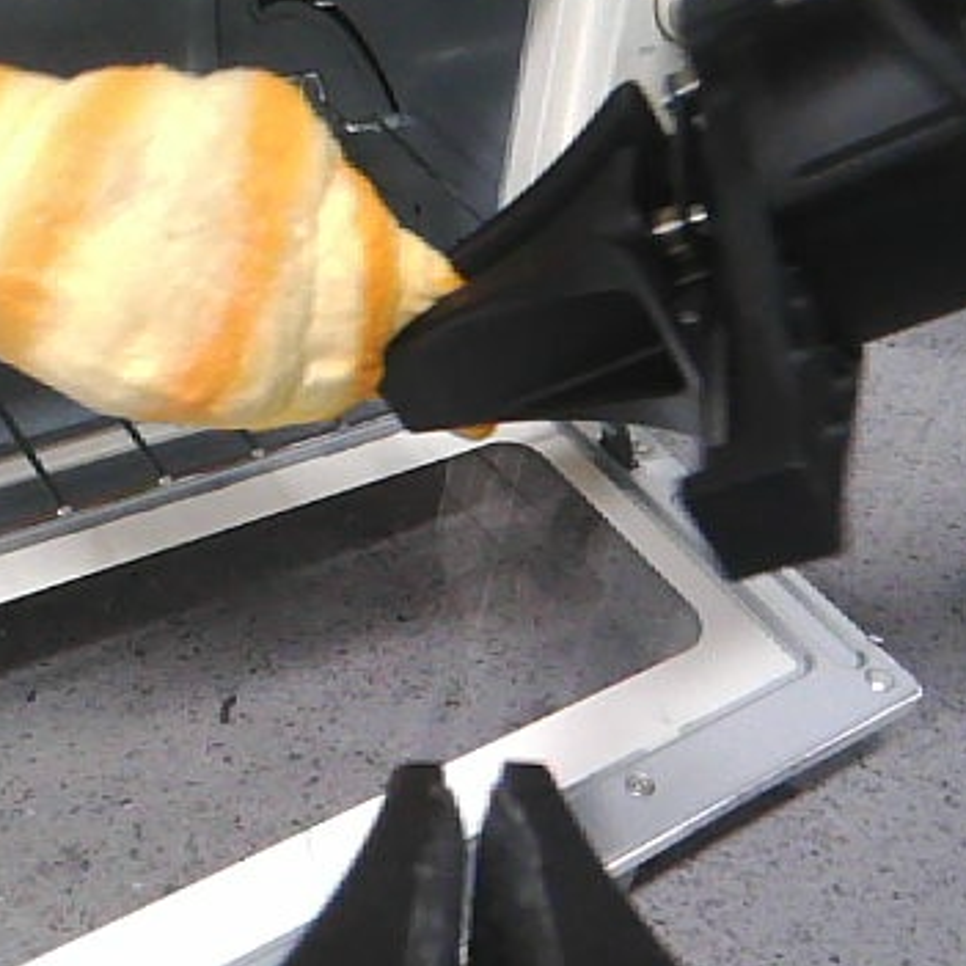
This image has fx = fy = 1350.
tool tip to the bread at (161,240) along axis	4.9 in
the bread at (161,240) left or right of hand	Left
